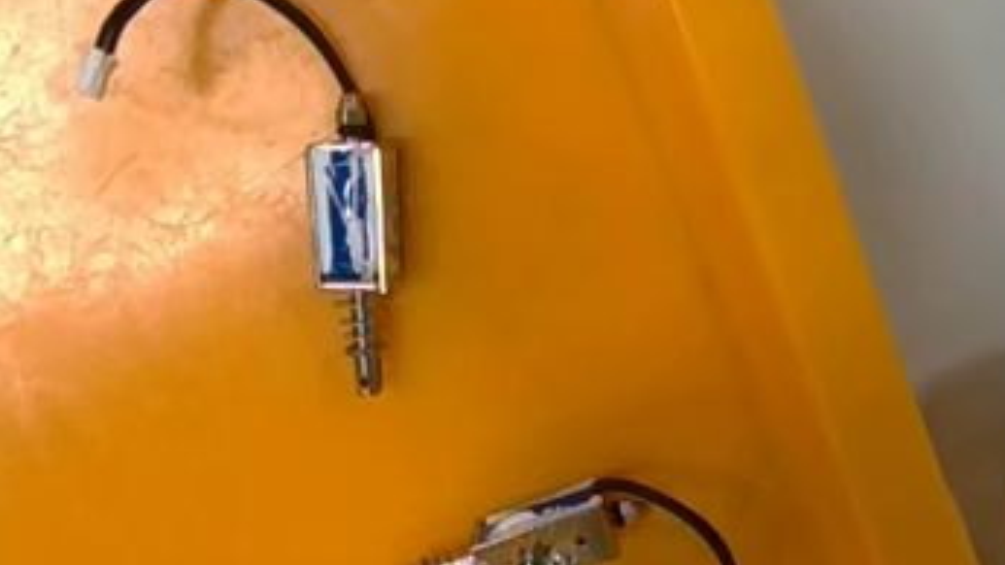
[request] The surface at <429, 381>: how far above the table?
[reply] It's 0.0 centimeters up.
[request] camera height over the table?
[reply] The camera is at 24.8 centimeters.
